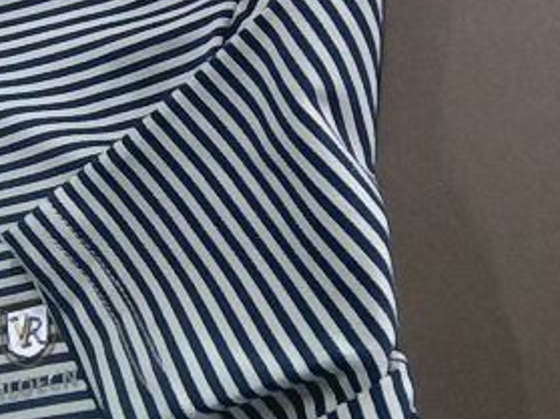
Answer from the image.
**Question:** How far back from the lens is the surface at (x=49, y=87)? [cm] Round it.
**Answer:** 32 centimetres from the camera.

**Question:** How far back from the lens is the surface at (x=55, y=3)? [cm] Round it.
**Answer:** 33 centimetres from the camera.

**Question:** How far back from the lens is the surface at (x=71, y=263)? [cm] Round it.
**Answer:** 29 centimetres from the camera.

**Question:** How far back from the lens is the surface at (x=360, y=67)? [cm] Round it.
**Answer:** 27 centimetres from the camera.

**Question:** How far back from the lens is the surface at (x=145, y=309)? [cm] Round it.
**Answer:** 28 centimetres from the camera.

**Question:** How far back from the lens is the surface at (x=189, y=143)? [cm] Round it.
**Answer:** 29 centimetres from the camera.

